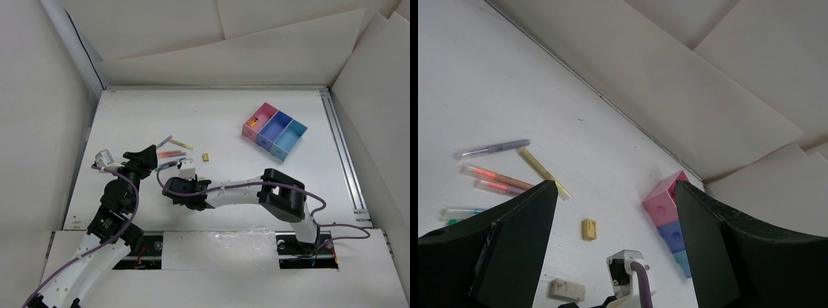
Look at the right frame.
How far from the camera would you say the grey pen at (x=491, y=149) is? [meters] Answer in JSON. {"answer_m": 0.369}
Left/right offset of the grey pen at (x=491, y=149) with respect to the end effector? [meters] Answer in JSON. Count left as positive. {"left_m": 0.190}
